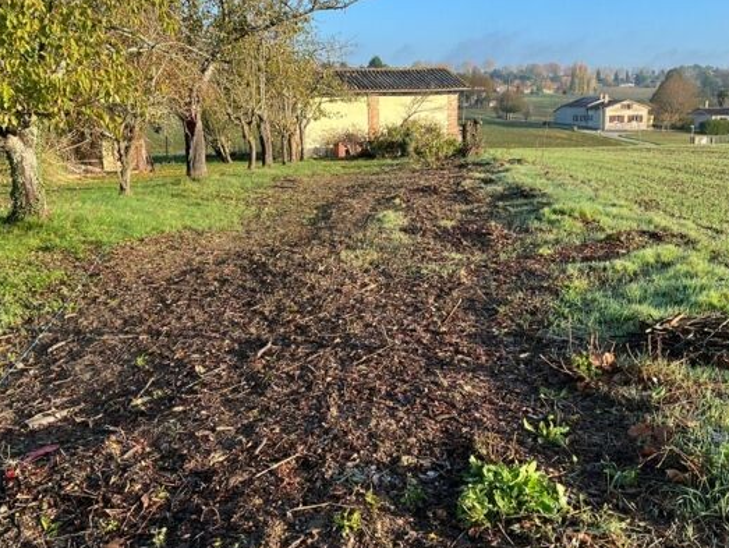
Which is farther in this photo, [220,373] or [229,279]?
[229,279]

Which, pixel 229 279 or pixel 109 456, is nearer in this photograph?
pixel 109 456

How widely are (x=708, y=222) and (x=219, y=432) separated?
10.00 meters

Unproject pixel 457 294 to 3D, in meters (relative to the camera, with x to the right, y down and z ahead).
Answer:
(0.87, 0.20, 6.09)

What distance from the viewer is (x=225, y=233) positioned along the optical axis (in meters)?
10.8

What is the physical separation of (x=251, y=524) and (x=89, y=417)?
1.85 m

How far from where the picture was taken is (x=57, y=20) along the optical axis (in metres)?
8.19

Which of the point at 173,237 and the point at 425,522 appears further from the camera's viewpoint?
the point at 173,237

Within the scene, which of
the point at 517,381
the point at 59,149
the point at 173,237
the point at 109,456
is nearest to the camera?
the point at 109,456

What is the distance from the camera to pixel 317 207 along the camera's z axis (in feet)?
46.0

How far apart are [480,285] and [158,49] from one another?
8278 millimetres

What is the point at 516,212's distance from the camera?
11032mm

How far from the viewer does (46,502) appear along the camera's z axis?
298cm

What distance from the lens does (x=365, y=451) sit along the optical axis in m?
3.21

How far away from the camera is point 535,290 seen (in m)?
6.08

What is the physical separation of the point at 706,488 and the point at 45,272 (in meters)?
7.44

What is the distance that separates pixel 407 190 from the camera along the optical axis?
15.9 meters

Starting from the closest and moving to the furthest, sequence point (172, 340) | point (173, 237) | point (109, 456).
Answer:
point (109, 456), point (172, 340), point (173, 237)

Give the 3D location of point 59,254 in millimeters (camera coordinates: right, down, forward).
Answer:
(-4300, -274, 8736)

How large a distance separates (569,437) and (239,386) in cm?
207

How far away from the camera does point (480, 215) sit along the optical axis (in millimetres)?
11176

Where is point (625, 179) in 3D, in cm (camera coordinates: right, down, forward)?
(769, -281, 1941)

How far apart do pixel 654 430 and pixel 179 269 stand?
6195mm
